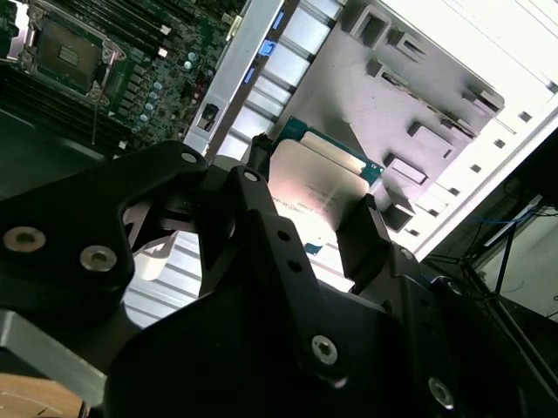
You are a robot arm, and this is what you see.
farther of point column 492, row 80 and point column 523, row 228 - Point column 523, row 228
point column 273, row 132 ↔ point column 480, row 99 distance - 23.4 centimetres
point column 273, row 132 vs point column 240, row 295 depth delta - 33.8 centimetres
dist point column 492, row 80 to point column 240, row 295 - 43.2 centimetres
